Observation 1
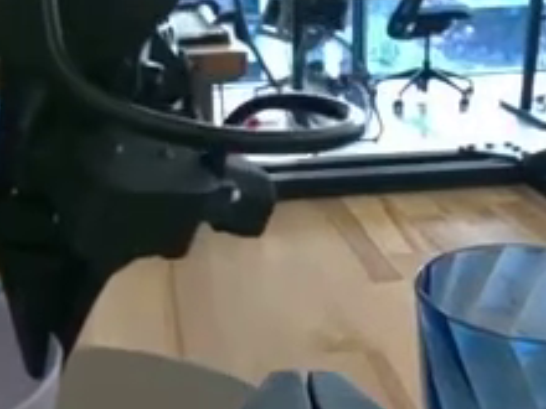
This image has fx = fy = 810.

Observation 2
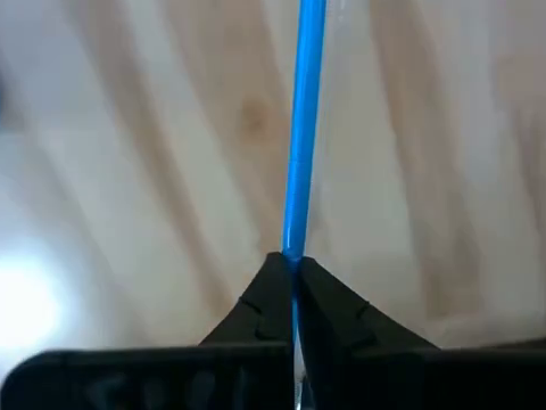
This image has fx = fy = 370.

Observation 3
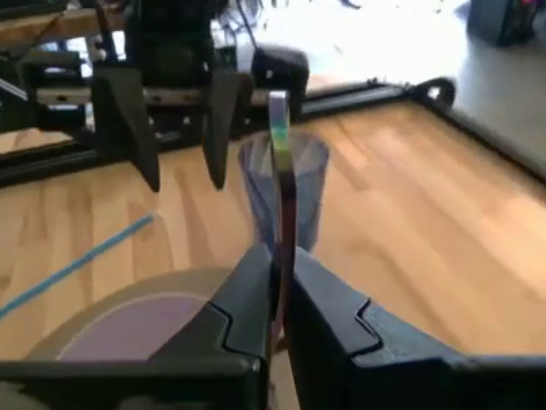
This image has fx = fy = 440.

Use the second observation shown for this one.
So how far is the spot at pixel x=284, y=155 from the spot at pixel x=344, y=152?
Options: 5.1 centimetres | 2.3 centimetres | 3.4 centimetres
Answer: 3.4 centimetres
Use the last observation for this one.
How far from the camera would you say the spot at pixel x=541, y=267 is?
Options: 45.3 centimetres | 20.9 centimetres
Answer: 45.3 centimetres
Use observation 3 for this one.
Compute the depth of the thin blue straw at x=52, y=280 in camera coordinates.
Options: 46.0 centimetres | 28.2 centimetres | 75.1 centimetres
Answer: 46.0 centimetres
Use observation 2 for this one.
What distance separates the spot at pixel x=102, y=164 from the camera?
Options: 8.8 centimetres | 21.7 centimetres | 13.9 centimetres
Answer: 21.7 centimetres
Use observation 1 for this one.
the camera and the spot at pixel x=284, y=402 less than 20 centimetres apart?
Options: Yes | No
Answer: Yes
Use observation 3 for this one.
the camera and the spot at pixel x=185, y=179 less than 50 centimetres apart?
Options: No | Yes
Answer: No
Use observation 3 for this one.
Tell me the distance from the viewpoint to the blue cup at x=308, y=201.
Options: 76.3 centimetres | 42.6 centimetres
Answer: 42.6 centimetres
